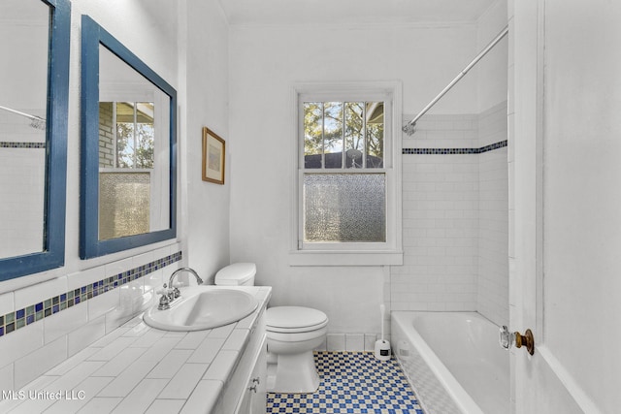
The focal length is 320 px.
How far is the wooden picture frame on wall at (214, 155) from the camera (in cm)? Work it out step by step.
Edges: (212, 130), (212, 183)
Actual span ≈ 35.8 cm
Span in the image = 183 − 130 = 53 px
Depth = focal length × actual span ÷ span in the image = 320 × 35.8 ÷ 53 = 216.2 cm
